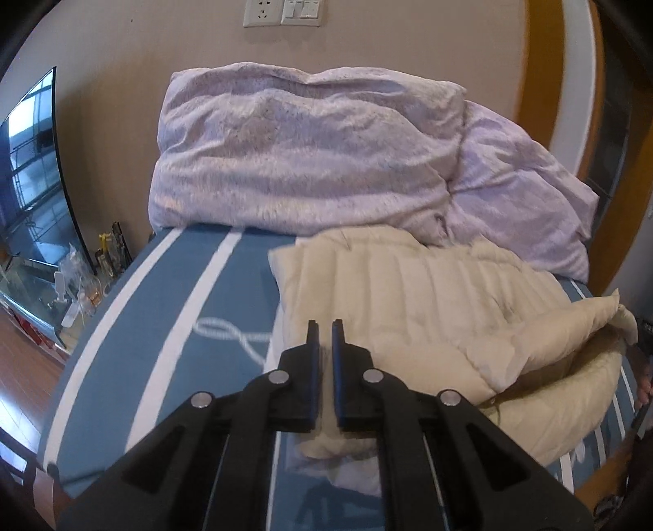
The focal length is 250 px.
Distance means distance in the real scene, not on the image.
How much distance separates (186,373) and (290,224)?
300 millimetres

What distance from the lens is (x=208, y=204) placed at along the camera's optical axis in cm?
42.0

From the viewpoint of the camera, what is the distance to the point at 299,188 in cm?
43.2

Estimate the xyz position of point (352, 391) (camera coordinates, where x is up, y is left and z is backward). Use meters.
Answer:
(-0.040, -0.009, -0.074)

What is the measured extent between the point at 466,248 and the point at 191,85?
65.2cm

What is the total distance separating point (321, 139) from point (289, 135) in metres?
0.06

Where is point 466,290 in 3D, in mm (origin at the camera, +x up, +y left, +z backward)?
(-31, -189, -300)

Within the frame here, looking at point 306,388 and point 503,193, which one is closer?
point 306,388

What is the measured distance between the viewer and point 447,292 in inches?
11.87

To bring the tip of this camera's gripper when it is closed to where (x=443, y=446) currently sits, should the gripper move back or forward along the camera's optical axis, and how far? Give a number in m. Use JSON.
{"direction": "back", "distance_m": 0.078}

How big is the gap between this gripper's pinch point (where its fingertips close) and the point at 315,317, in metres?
0.14

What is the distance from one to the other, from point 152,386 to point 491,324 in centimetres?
41.1

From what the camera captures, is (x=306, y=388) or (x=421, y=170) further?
(x=421, y=170)

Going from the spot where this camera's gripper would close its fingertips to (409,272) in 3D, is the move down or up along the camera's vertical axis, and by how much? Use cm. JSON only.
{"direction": "up", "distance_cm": 2.8}

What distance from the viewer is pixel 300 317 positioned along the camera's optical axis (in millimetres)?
264

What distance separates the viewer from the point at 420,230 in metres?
0.46

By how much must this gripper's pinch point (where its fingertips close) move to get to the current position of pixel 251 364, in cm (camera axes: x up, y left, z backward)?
(-7.1, 8.0, -12.1)

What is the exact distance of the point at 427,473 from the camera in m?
0.04

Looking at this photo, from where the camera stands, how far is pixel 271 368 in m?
0.25

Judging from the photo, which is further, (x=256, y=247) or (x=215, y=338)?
(x=256, y=247)

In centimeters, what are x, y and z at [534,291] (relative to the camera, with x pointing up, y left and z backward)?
(-4.8, -42.9, -38.3)

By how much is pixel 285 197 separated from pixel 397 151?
0.720ft

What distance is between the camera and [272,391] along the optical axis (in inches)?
2.74

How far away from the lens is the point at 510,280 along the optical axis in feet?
1.12

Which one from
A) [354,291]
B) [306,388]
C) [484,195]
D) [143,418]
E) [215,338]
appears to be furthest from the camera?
[484,195]

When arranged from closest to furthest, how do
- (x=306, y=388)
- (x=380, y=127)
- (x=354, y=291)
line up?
1. (x=306, y=388)
2. (x=354, y=291)
3. (x=380, y=127)

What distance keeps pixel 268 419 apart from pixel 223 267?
34.7cm
